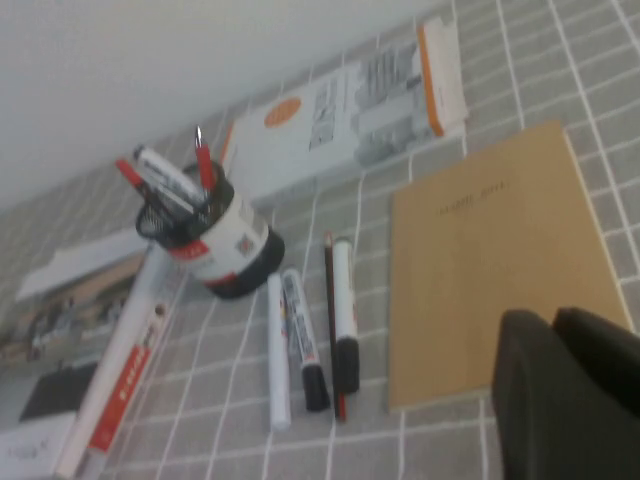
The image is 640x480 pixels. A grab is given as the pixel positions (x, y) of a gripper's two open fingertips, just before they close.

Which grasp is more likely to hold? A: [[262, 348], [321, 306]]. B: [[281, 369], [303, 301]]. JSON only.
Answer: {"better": "A", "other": "too_narrow"}

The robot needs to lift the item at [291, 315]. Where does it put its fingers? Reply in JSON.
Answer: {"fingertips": [[261, 356], [328, 323]]}

